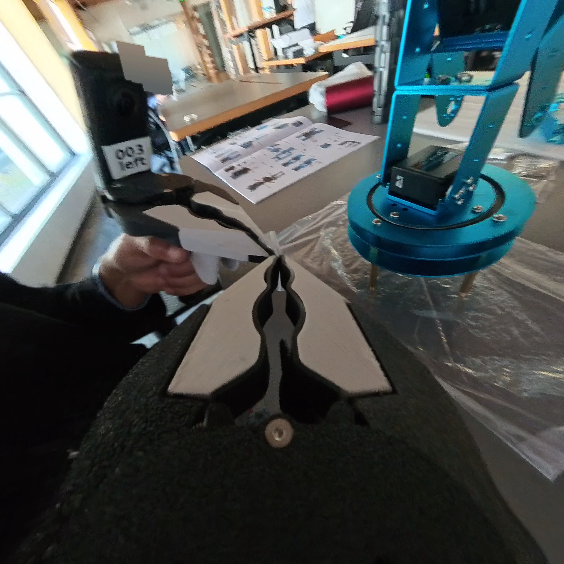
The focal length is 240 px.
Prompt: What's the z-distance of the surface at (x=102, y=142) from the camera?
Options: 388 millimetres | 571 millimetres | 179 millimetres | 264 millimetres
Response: 179 millimetres

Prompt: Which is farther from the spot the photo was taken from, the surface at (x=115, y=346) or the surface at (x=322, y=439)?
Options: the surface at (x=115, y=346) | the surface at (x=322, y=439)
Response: the surface at (x=115, y=346)

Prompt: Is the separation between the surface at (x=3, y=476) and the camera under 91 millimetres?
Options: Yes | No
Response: No

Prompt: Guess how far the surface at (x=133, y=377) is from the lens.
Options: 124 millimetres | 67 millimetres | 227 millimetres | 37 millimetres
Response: 67 millimetres

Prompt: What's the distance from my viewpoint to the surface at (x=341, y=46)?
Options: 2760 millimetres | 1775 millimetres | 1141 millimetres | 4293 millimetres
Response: 1775 millimetres

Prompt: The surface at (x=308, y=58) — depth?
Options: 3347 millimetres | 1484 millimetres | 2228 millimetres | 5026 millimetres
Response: 2228 millimetres

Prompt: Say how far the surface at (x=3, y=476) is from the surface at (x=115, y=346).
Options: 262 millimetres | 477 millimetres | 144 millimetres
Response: 144 millimetres

